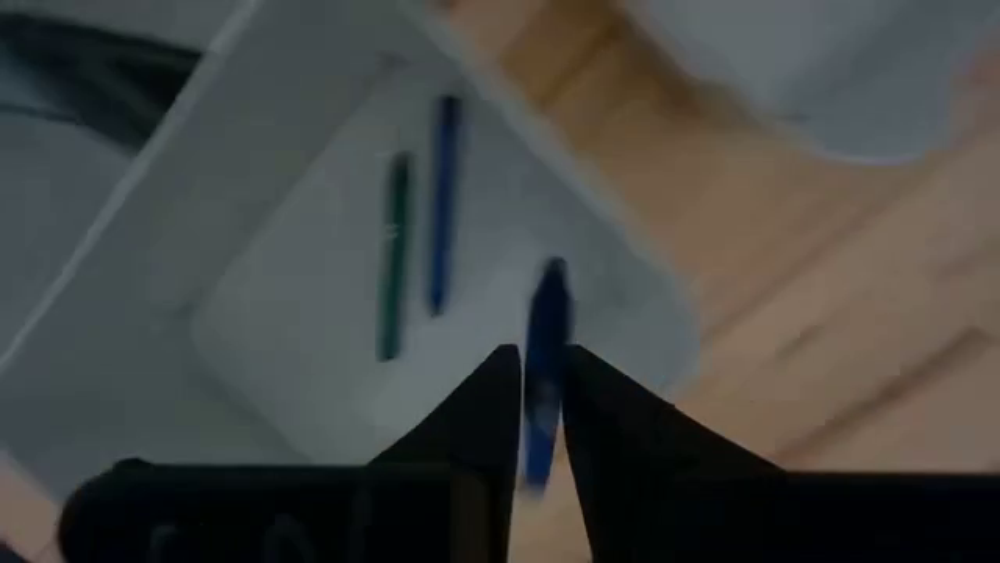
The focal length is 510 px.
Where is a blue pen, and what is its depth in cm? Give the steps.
Position in the image: (449, 103)
Edge pixels: (438, 313), (450, 96)
Size in the image = √((450 - 438)² + (313 - 96)²) = 217 px
Real size ≈ 8.7 cm
Depth = focal length × real size / size in the image = 510 × 8.7 / 217 = 20.4 cm
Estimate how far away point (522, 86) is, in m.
0.189
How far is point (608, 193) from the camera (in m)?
0.196
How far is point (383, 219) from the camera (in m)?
0.208
